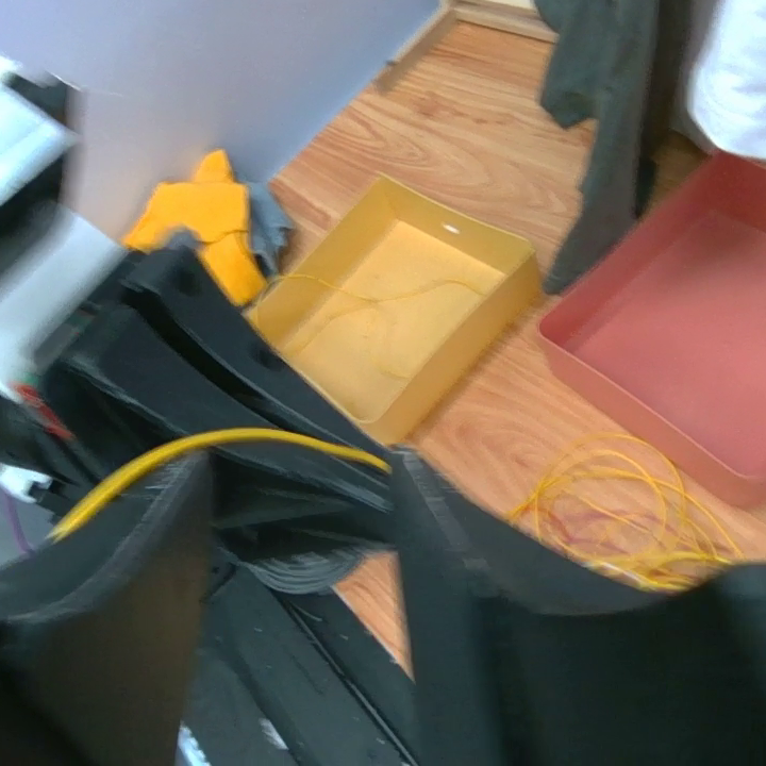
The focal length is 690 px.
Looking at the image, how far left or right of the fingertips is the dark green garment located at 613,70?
17.9 centimeters to the right.
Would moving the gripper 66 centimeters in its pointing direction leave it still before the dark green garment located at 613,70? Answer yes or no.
No.
